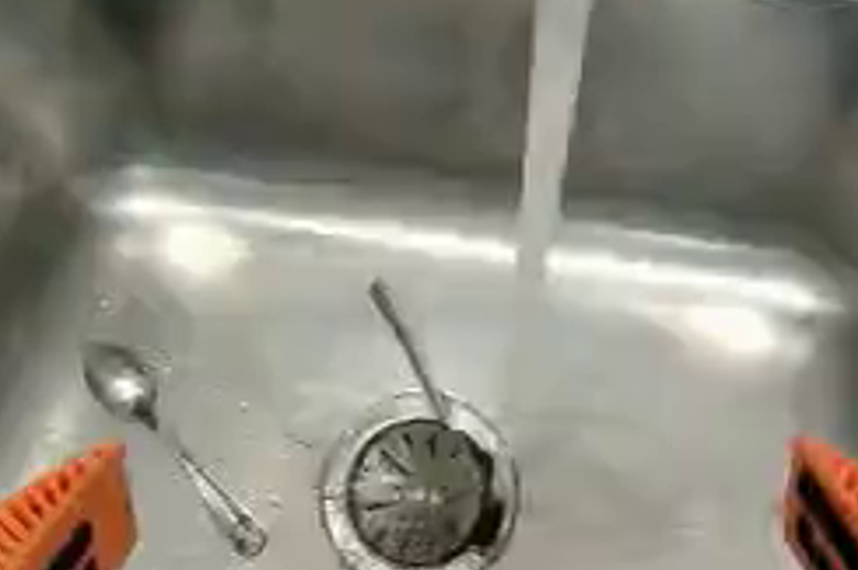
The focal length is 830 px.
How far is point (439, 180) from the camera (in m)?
0.50
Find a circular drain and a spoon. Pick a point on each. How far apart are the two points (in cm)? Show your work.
Circular drain: pixel (414, 494), depth ~ 48.4 cm
Spoon: pixel (120, 382), depth ~ 49.0 cm
Difference in the image plane ~ 18.5 cm
Depth difference = 49.0 - 48.4 = 0.6 cm
Straight-line distance = sqrt(difference in the image plane**2 + depth difference**2) = sqrt(18.5**2 + 0.6**2) = 18.5 cm
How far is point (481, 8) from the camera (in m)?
0.39
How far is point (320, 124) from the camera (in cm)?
47.0
